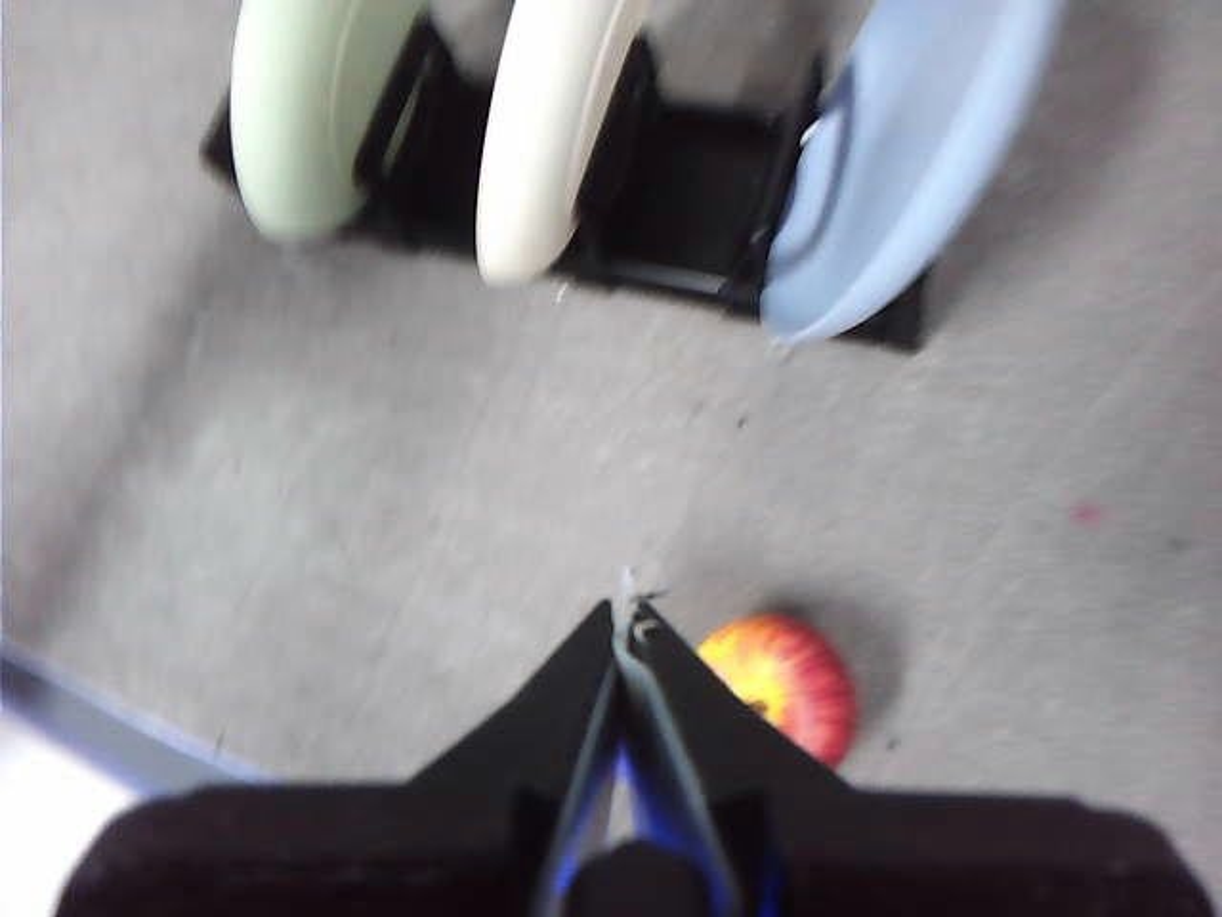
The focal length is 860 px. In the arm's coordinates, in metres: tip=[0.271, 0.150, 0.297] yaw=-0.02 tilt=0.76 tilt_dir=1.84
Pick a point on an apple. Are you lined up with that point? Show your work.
Apple: pixel (781, 684)
Spot straight below the gripper: (782, 723)
Gap right in the picture ≈ 0.006 m
Gap up in the picture ≈ 0.011 m
Picture right, in the arm's axes = (cos(yaw), sin(yaw)) = (cos(-0.02), sin(-0.02)) = (1.000, -0.020)
Picture up, in the arm's axes = (-sin(yaw), cos(yaw)) = (0.020, 1.000)
Move = gap right × picture right + gap up × picture up = 0.006 × (1.000, -0.020) + 0.011 × (0.020, 1.000) = (0.006, 0.011) m
Goal = tip + move = (0.271, 0.150) + (0.006, 0.011) = (0.277, 0.161) m
Distance to move = √(0.006² + 0.011²) = 0.013 m
Lined up (within 0.02 m)? 0.013 < 0.02, so yes
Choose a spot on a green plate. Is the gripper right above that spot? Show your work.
Green plate: pixel (308, 106)
Spot straight below the gripper: (782, 723)
Gap right in the picture ≈ -0.189 m
Gap up in the picture ≈ 0.261 m
Picture right, in the arm's axes = (cos(yaw), sin(yaw)) = (cos(-0.02), sin(-0.02)) = (1.000, -0.020)
Picture up, in the arm's axes = (-sin(yaw), cos(yaw)) = (0.020, 1.000)
Move = gap right × picture right + gap up × picture up = -0.189 × (1.000, -0.020) + 0.261 × (0.020, 1.000) = (-0.184, 0.265) m
Goal = tip + move = (0.271, 0.150) + (-0.184, 0.265) = (0.087, 0.415) m
Distance to move = √((-0.184)² + 0.265²) = 0.323 m
Lined up (within 0.02 m)? 0.323 ≥ 0.02, so no
